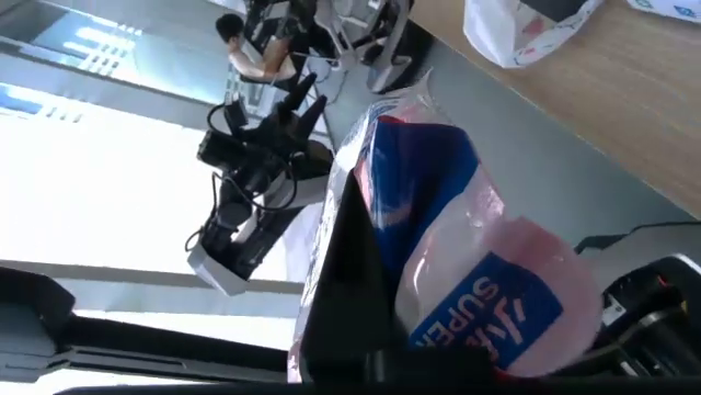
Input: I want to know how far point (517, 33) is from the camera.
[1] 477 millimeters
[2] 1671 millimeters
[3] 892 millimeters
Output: 1
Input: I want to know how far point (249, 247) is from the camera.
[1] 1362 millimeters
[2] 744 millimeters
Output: 2
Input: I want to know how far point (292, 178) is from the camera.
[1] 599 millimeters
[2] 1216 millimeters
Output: 1
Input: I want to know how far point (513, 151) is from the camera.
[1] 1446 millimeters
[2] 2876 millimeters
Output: 1
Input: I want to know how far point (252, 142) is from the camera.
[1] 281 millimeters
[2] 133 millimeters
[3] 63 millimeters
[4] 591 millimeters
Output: 4
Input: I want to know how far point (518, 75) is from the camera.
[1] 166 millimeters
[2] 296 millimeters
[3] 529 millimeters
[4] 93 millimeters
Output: 3
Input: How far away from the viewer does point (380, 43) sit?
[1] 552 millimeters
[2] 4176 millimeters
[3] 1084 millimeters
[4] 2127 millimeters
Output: 4
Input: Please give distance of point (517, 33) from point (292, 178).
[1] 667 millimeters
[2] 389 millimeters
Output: 2
